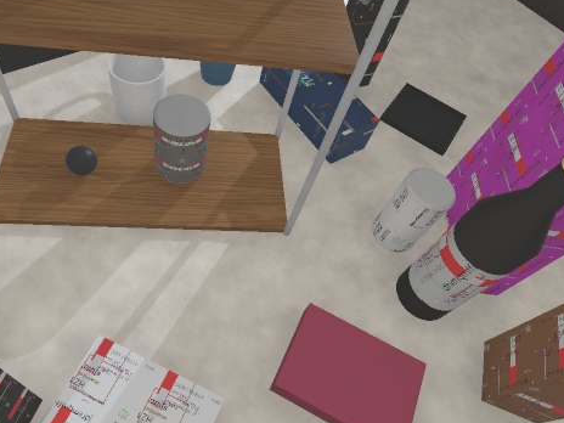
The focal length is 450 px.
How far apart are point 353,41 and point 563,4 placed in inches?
37.07

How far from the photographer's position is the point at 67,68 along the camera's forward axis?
719mm

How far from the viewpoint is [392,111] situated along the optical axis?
2.696 ft

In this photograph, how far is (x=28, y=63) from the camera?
79.8 centimetres

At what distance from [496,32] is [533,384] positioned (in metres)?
0.834

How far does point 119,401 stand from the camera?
45.2 cm

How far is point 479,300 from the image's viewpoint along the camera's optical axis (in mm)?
650

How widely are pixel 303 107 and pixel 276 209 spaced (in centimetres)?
18.7

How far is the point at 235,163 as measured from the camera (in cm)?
67.4

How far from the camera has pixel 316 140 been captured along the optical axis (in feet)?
2.391

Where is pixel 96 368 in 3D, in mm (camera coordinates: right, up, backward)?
(-197, -167, -462)

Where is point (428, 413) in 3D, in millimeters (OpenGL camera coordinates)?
(172, -240, -550)

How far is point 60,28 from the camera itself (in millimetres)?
342

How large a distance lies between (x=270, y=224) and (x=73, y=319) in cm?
28.1

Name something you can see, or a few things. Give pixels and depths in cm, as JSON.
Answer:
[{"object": "bottle", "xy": [495, 237], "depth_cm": 45.8}, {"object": "box", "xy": [547, 131], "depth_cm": 52.6}, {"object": "ball", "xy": [80, 161], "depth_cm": 57.4}]
